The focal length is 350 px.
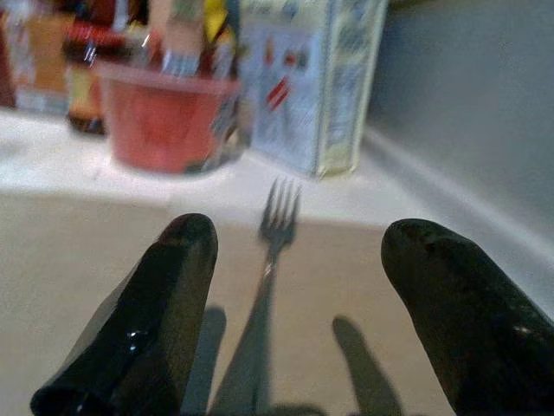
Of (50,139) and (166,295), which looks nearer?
(166,295)

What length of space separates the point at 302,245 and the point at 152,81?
17.4cm

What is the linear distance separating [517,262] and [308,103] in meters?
0.22

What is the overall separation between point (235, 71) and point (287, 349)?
0.35m

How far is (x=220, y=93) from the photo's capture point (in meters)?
0.30

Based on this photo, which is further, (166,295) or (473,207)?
(473,207)

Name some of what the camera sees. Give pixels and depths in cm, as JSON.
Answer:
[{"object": "silver fork", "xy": [274, 228], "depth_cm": 24.9}]

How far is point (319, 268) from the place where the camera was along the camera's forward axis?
21.2cm

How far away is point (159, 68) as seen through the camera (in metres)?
0.32

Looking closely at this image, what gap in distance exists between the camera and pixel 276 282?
19.2 cm

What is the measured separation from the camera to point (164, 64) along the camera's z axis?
320 millimetres

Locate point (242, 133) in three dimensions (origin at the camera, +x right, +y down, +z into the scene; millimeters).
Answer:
(-43, -89, 434)

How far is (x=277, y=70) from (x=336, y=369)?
0.30 meters

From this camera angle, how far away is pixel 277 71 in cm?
36.1

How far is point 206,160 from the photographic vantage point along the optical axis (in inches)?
12.92

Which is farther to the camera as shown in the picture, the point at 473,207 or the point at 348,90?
the point at 348,90

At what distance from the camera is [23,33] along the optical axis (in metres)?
0.38

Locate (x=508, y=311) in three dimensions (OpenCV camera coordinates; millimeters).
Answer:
(40, 19, 60)
